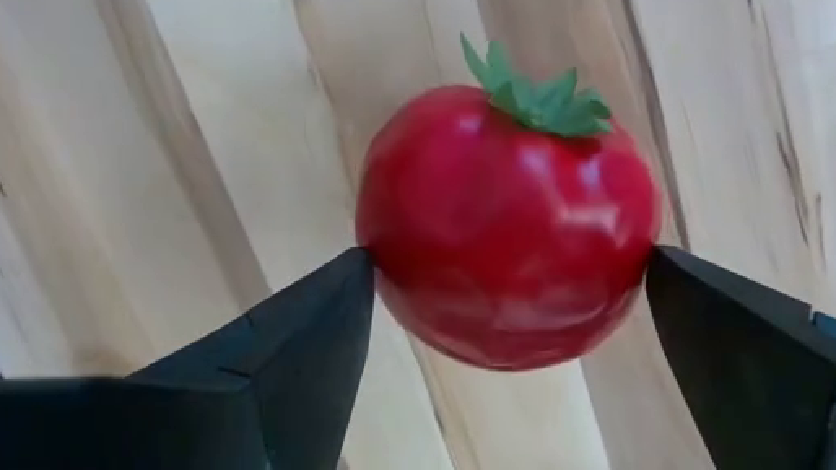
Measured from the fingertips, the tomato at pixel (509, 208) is 1.9 centimetres away.
